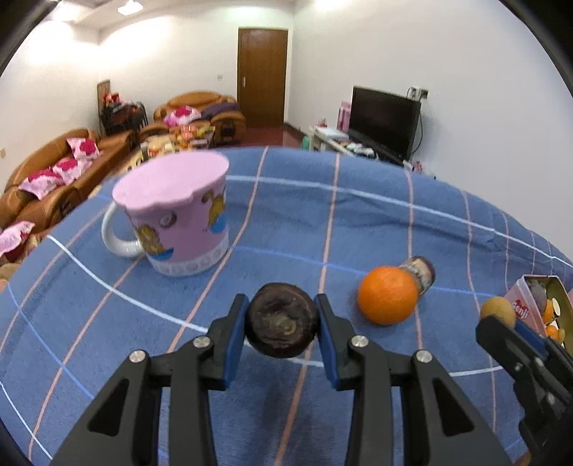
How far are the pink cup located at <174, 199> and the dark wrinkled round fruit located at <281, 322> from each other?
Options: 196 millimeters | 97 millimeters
97 millimeters

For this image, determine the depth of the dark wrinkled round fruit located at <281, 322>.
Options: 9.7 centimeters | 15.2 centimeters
9.7 centimeters

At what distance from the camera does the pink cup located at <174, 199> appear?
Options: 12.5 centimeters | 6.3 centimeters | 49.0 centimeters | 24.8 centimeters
12.5 centimeters

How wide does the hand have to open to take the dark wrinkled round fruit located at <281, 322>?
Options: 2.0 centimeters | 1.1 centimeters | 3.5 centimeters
3.5 centimeters

